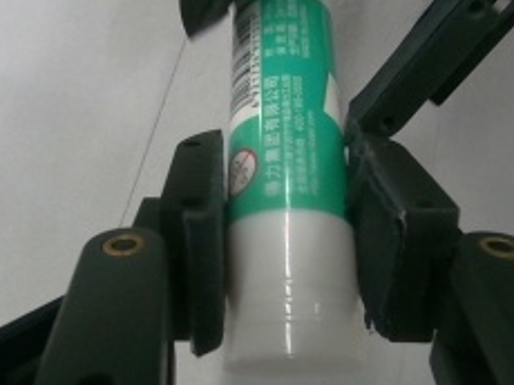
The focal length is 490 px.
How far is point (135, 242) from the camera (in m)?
0.073
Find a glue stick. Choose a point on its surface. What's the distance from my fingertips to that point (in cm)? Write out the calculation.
Where the fingertips would meet: pixel (274, 198), depth ~ 10.8 cm
Glue stick: pixel (293, 332), depth ~ 7.3 cm
Forward = object depth - fingertip depth = 7.3 - 10.8 = -3.5 cm
Right of the fingertips ~ 0.1 cm
Down from the fingertips ~ 2.2 cm
Distance = sqrt(forward**2 + right**2 + down**2) = sqrt((-3.5)**2 + 0.1**2 + 2.2**2) = 4.1 cm
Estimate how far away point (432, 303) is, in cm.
7.6
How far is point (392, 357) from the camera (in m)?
0.142
